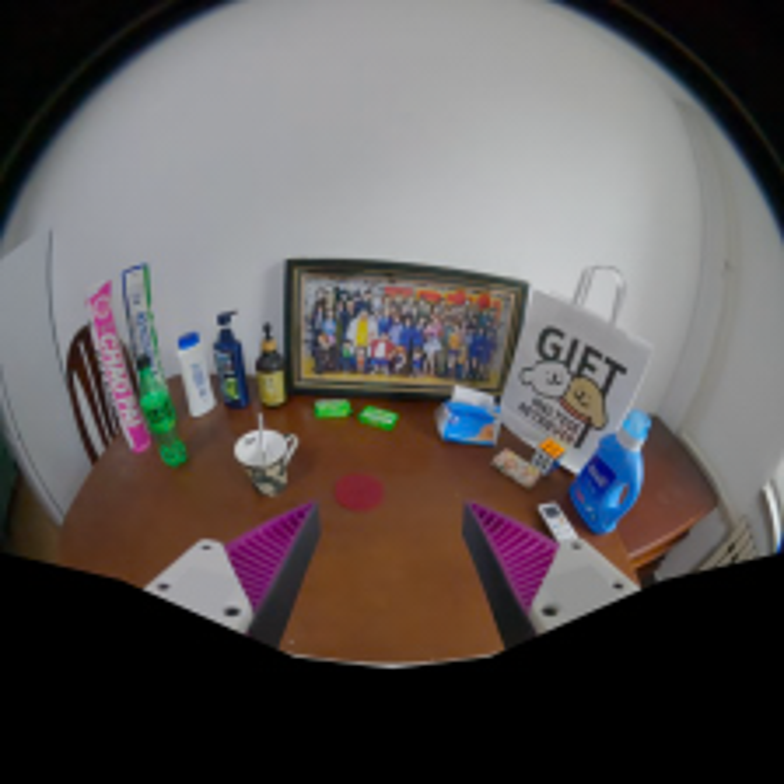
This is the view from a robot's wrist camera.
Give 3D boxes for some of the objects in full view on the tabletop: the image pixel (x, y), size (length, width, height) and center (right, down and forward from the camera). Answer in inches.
1. white patterned mug: [264, 460], [3.9, 3.9, 3.7], [-8.8, 5.1, 20.3] in

